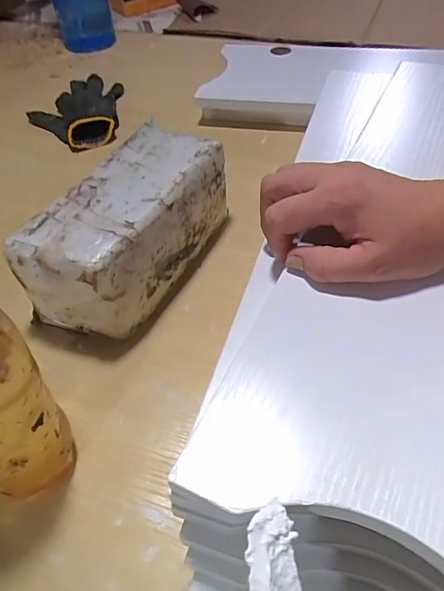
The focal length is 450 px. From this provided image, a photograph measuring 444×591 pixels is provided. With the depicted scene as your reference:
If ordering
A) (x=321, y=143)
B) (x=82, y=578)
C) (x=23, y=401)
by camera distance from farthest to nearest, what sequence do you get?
(x=321, y=143) > (x=82, y=578) > (x=23, y=401)

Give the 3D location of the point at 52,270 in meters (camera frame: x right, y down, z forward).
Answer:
(-0.132, -0.019, 0.350)

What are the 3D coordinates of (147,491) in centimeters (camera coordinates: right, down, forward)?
(-5.3, 14.1, 32.3)

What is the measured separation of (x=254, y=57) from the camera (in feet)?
2.420

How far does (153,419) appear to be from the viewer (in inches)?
14.04

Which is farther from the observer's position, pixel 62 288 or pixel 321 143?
pixel 321 143

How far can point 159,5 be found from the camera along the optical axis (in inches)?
43.20

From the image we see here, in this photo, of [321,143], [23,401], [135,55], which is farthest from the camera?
[135,55]

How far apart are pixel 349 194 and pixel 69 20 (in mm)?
874

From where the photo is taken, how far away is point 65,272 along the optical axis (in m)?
0.348

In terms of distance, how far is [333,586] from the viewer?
0.235 meters

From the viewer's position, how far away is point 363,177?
0.895 ft

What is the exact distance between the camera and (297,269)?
0.940 ft

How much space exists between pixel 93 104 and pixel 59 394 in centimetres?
47.1

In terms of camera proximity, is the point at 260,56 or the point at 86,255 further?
the point at 260,56

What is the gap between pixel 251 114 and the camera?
648 mm

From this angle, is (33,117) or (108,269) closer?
(108,269)

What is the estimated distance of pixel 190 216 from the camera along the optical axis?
42.6 cm

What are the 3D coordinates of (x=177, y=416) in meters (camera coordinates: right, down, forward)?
(-0.036, 0.097, 0.360)

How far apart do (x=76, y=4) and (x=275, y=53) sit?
42.1 cm

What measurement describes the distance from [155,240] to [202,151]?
4.39 inches

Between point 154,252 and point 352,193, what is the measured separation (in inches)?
7.46

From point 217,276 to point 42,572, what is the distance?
0.286 metres
